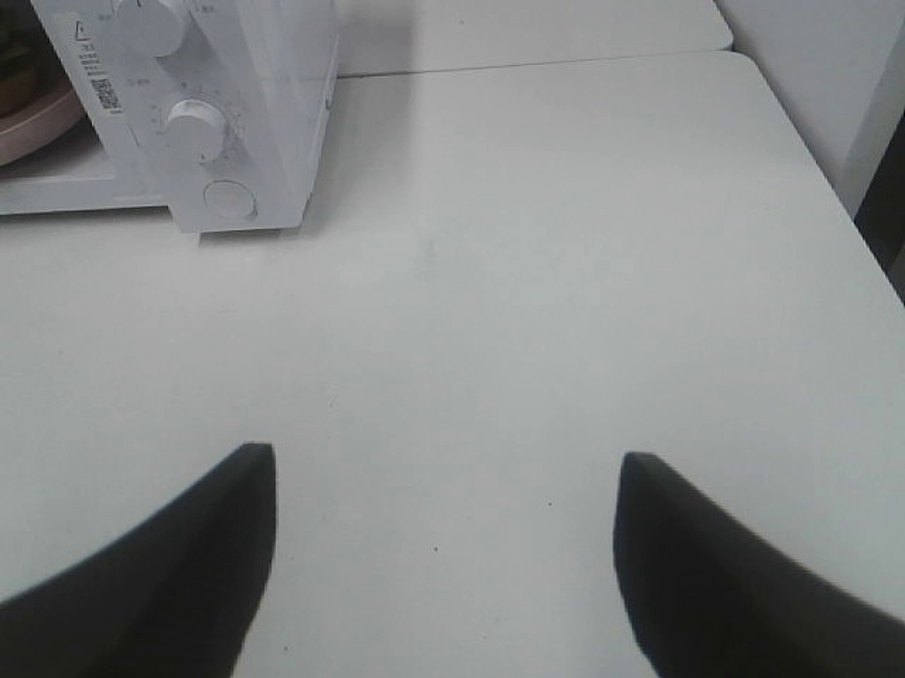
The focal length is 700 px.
**Estimate the sideways and vertical offset of the white knob at (152, 27) from the gripper's line of sight. Give it in centimeters. Return JSON. Count right and up as positive.**
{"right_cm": -16.2, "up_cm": 8.0}

**How far am I from the microwave at (187, 106), measured at the fingertips (centimeters)? Return JSON.**
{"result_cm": 40.1}

**Tell me the gap between the fingertips and the round button at (228, 198). Give it in centimeters. Return JSON.**
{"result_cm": 43.8}

**The white knob at (152, 27): how far in front of the fingers, along the direction the hand points (centimeters)? Return JSON.**
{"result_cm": 33.4}

